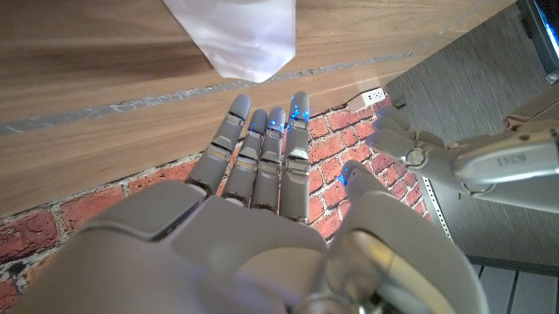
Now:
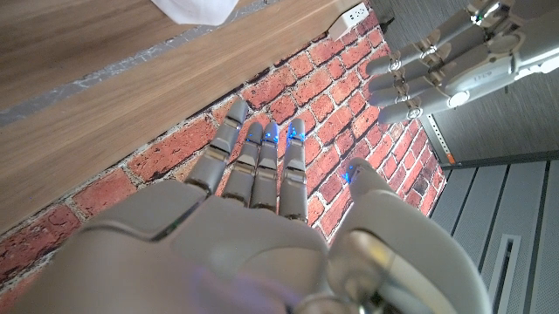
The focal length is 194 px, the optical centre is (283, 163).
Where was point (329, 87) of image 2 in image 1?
[341, 152]
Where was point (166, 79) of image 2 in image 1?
[194, 117]
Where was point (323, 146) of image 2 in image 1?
[327, 208]
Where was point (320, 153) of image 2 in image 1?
[322, 215]
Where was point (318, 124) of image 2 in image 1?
[325, 185]
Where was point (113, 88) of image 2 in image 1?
[143, 116]
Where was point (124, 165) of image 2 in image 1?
[125, 183]
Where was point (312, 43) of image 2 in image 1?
[331, 110]
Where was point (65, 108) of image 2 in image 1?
[92, 125]
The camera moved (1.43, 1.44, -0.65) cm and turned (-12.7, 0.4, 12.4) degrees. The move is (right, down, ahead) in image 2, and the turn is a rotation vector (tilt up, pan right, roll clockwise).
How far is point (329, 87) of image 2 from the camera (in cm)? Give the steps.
Same point in image 1: (341, 152)
Lens distortion: small
Corrected for the turn = (341, 152) rotated by (12.7, -0.4, -12.4) degrees = (333, 95)
Parallax in y = 95 − 87 = 8 px, too small to triangulate
Estimated depth ≈ 65.8 cm
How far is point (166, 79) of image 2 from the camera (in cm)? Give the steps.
Same point in image 1: (194, 117)
Lens distortion: small, but non-square pixels can throw off triangulation
Estimated depth ≈ 25.6 cm
